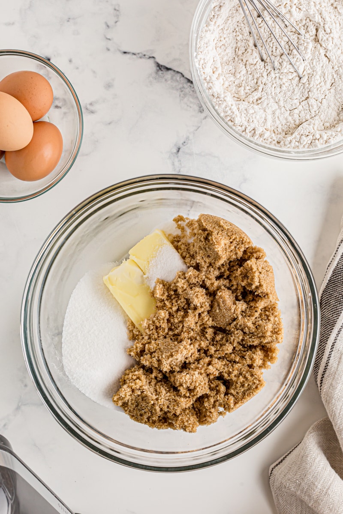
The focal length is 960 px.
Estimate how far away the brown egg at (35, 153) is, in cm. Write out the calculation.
Edge pixels: (58, 129), (13, 176)
True span ≈ 5.3 cm
Apparent span = √((58 − 13)² + (176 − 129)²) = 65 px
Depth = focal length × true span ÷ apparent span = 960 × 5.3 ÷ 65 = 78.3 cm
